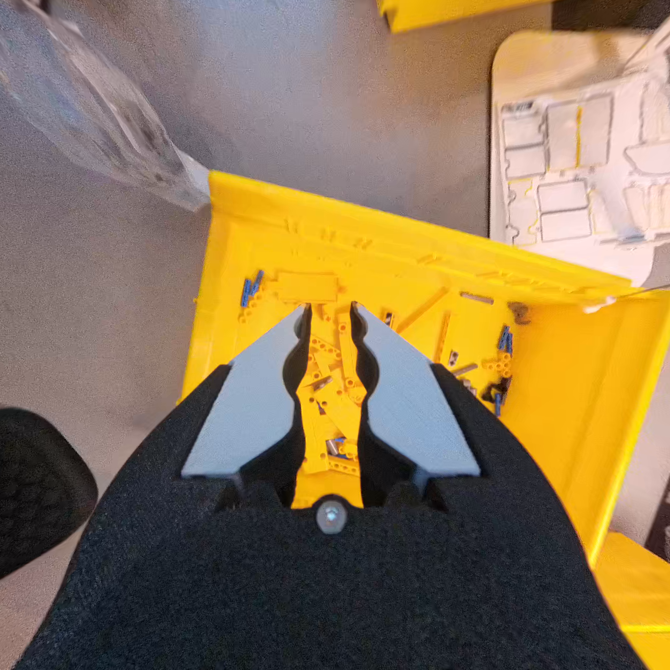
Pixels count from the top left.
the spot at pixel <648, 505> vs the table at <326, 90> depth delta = 3.1 inches
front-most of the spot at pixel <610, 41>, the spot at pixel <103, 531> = The spot at pixel <103, 531>
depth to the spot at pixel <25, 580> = 9.9 inches
